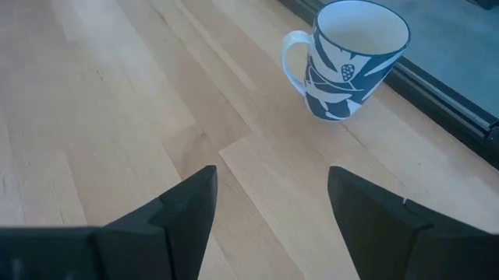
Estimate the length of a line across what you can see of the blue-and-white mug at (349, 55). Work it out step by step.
Actual size ≈ 9.2 cm
Edges: (318, 14), (375, 89)
Size in pixels = √((375 - 318)² + (89 - 14)²) = 94 px
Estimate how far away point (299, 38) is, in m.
0.24
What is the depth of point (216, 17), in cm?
42.0
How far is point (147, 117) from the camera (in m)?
0.30
